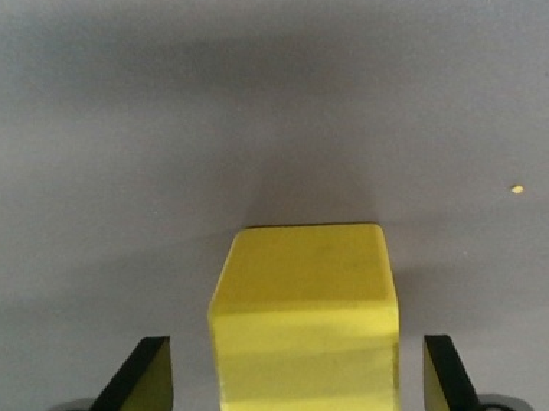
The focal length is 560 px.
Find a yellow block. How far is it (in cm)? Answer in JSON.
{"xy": [303, 313], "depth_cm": 15.0}
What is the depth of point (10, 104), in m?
0.179
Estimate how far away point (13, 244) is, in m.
0.195
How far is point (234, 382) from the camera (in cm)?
15.6
